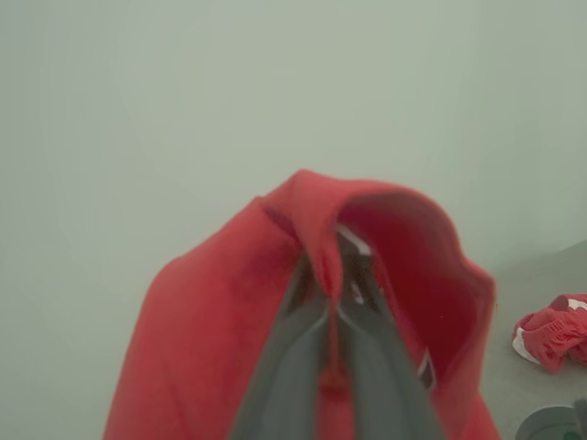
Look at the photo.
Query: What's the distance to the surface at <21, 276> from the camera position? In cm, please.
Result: 48.8 cm
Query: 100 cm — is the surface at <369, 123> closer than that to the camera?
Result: yes
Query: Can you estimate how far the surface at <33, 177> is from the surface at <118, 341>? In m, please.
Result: 0.234 m
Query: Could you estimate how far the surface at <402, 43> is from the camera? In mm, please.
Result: 708 mm
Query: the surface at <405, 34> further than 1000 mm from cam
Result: no
